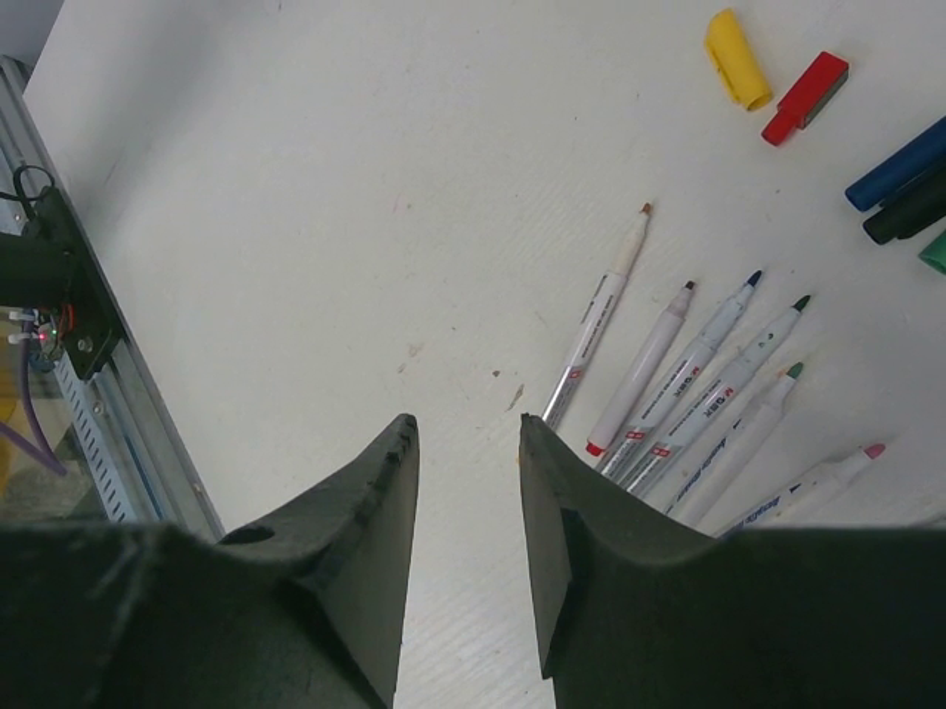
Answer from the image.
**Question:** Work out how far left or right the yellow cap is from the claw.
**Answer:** Maybe 10.5 centimetres to the right.

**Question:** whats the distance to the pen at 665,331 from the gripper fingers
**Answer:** Distance is 13.1 centimetres.

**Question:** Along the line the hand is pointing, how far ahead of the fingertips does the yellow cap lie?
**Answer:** Approximately 16.3 centimetres.

